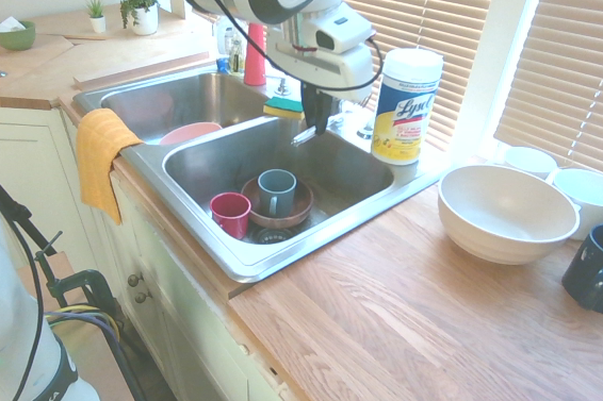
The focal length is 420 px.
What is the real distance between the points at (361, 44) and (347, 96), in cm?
7.0
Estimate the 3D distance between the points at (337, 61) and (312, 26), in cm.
5.9
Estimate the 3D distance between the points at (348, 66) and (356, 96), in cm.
4.5
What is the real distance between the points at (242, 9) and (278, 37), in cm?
17.1
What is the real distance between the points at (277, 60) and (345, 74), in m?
0.15
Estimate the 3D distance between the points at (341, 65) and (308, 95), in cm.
11.1
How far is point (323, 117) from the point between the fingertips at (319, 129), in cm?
3.4
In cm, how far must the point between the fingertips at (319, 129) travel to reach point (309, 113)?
3.6
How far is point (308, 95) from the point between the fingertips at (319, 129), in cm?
6.9
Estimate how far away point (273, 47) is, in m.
0.66
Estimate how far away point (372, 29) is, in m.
0.55
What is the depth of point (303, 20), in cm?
54.6
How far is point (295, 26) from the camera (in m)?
0.56
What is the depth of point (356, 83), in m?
0.56
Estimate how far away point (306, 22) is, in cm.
54.4
